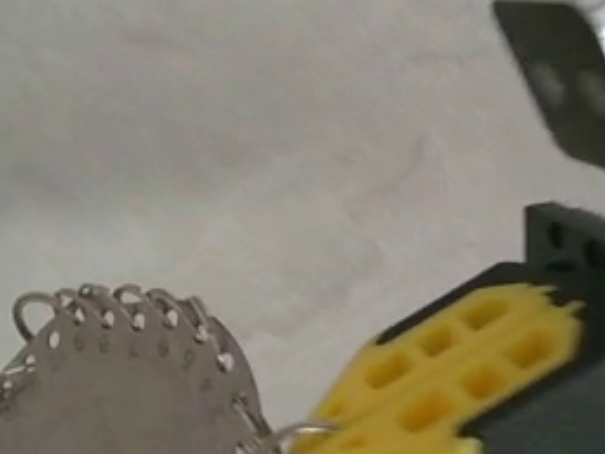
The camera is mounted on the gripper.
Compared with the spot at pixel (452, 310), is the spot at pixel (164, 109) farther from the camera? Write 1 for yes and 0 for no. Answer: 1
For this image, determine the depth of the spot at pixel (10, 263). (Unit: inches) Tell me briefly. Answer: I'd estimate 14.4 inches.
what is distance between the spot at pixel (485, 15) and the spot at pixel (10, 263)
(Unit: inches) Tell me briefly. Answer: My estimate is 16.4 inches.
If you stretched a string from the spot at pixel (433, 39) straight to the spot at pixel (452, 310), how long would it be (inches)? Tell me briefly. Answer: Roughly 17.1 inches in a straight line.
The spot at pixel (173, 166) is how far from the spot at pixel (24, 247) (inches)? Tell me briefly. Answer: They're about 3.4 inches apart.
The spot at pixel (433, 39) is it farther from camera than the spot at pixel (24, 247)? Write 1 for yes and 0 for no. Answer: 1
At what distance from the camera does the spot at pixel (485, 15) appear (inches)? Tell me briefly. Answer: 26.0 inches, roughly.
